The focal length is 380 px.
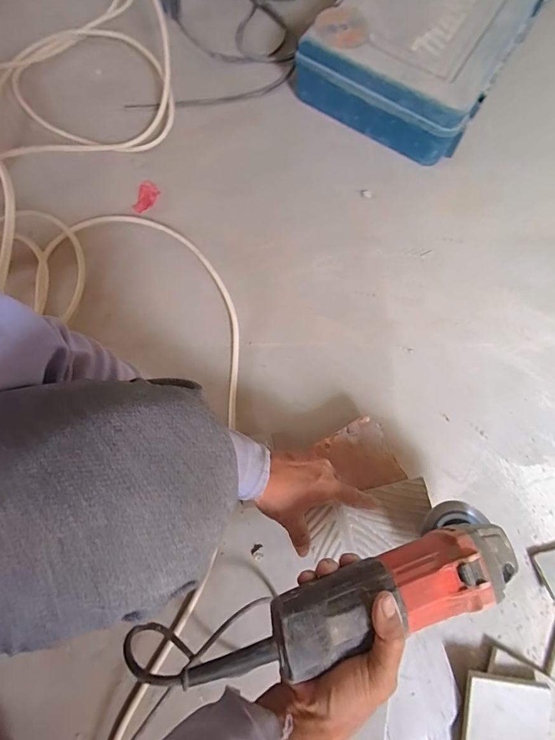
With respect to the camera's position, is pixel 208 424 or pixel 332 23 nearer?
pixel 208 424

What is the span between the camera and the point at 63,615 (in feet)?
0.570

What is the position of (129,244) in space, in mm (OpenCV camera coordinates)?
(-231, -198, 591)

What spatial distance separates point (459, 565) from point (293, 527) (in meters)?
0.166

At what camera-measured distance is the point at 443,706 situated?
1.521 feet

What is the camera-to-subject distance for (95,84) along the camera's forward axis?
659mm

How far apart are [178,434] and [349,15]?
0.749m

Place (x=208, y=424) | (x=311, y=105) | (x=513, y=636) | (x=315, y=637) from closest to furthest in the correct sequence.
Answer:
1. (x=208, y=424)
2. (x=315, y=637)
3. (x=513, y=636)
4. (x=311, y=105)

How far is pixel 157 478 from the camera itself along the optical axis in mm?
170

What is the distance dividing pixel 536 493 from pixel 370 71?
67.3cm

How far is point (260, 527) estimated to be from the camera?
0.516 m

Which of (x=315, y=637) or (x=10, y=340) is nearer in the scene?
(x=10, y=340)

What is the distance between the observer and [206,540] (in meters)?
0.179

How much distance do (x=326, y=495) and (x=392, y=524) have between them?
0.357 ft

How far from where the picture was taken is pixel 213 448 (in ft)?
0.661

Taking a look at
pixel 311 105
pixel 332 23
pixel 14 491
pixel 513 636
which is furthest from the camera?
pixel 311 105

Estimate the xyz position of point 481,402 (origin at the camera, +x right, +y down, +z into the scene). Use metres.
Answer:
(0.306, 0.047, 0.556)

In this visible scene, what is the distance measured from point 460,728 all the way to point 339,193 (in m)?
0.743

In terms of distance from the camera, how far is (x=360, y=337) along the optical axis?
0.578 m

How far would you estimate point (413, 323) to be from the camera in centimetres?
58.2

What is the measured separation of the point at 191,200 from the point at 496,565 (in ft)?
2.087

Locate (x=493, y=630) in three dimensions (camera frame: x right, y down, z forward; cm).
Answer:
(27.2, 32.4, 48.8)

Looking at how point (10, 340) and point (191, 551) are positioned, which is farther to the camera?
point (10, 340)
